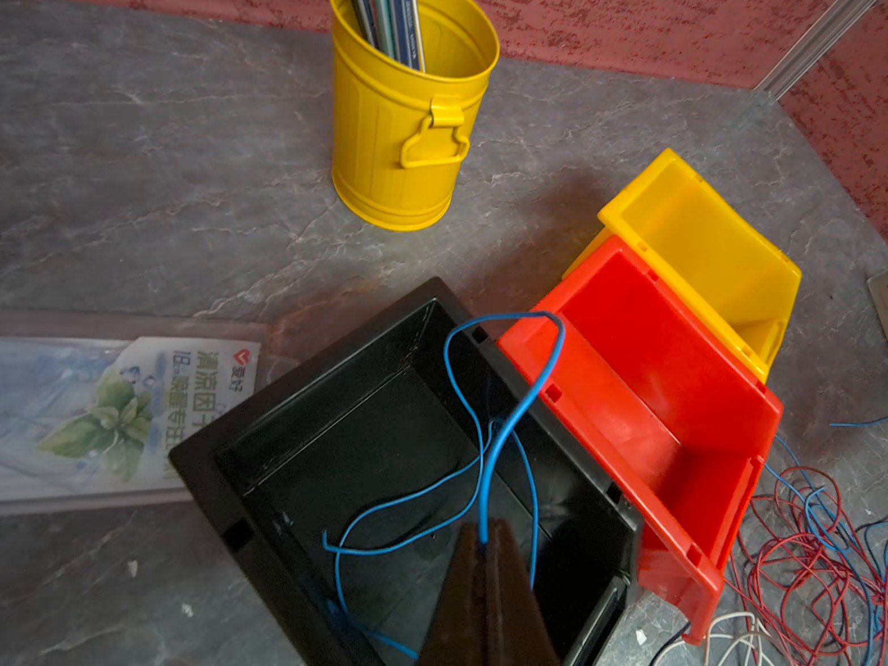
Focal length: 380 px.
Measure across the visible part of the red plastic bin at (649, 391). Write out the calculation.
True size ≈ 17.8 cm
Opposite edges: (550, 293), (738, 528)
Size in pixels = √((738 − 550)² + (528 − 293)²) = 301 px
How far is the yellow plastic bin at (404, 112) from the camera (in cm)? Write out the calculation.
True size ≈ 8.5 cm
Opposite edges: (334, 108), (478, 108)
Size in pixels = 478 − 334 = 144 px
Distance = focal length × true size / size in pixels = 380 × 8.5 / 144 = 22.4 cm
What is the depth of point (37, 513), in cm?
16.2
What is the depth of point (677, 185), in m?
0.315
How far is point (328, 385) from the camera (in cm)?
16.0
